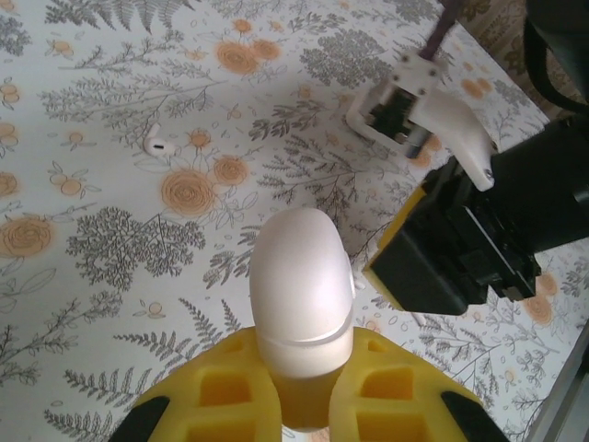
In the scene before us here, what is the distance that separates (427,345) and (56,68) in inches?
14.67

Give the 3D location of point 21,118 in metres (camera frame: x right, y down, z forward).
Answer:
(-0.196, -0.073, 0.252)

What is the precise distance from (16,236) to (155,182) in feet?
0.302

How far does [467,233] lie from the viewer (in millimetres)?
165

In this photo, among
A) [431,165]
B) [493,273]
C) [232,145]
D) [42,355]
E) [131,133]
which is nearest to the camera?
[493,273]

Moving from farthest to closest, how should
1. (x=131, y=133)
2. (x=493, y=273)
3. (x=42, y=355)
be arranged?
(x=131, y=133) > (x=42, y=355) > (x=493, y=273)

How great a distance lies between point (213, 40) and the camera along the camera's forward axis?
0.367 m

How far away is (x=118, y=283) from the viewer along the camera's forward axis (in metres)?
0.227

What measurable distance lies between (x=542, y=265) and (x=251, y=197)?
0.339 m

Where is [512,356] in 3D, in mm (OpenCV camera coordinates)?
(195, 123, 322)

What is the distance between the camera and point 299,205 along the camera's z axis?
30.9 cm

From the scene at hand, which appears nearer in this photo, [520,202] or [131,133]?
[520,202]

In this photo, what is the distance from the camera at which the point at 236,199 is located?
0.948ft

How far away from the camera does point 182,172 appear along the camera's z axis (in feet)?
0.922

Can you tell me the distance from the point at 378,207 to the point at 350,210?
0.111ft

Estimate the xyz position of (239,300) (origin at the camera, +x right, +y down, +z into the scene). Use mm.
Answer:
(-41, 55, 252)

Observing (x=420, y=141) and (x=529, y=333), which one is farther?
(x=529, y=333)

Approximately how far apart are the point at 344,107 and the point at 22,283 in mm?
328

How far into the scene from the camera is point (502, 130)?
51.1 centimetres

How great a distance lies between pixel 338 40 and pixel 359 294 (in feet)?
1.090

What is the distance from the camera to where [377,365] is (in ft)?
0.231

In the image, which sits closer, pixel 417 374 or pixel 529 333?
pixel 417 374

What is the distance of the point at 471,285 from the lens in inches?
7.46
